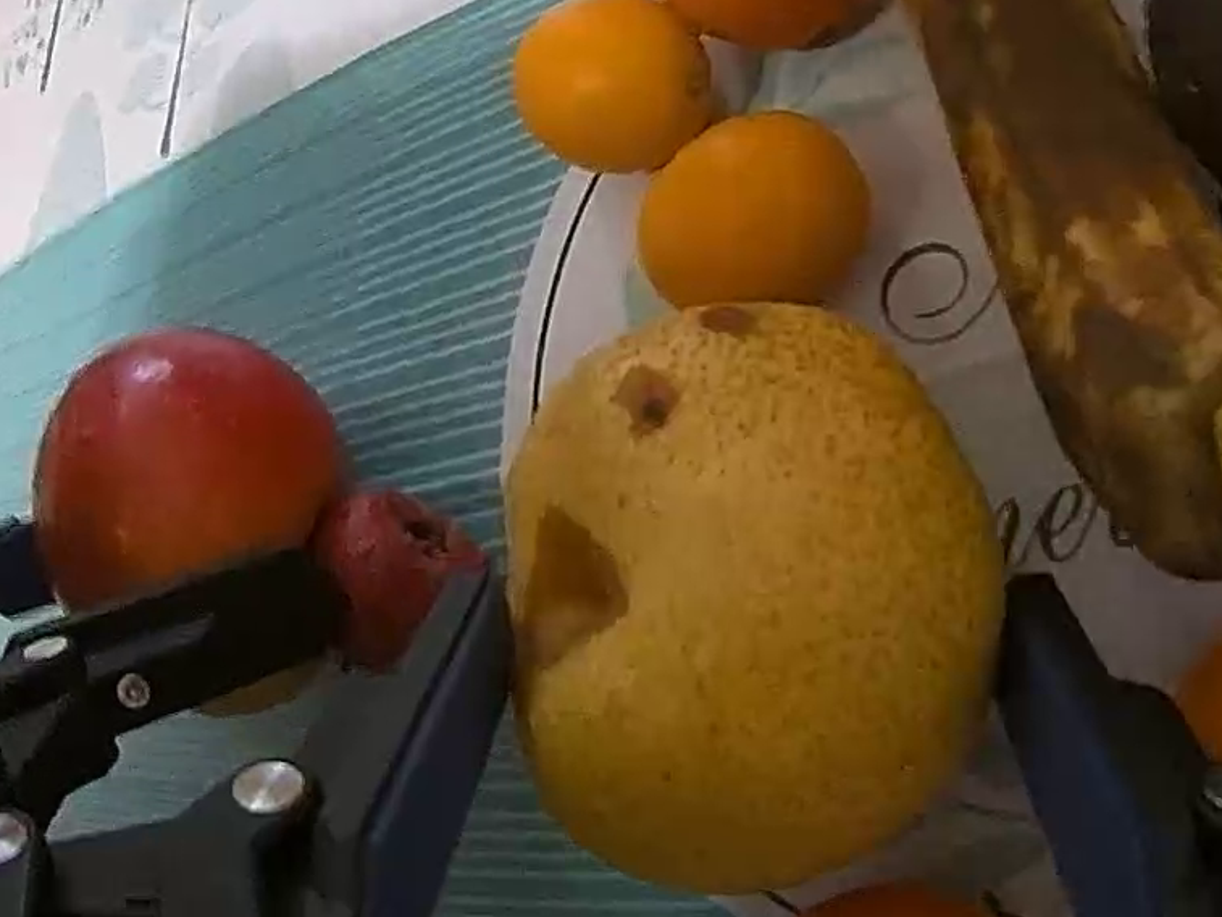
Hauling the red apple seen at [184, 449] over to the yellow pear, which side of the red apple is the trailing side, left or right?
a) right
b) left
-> b
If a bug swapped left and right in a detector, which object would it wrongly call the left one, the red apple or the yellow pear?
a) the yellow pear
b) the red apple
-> a
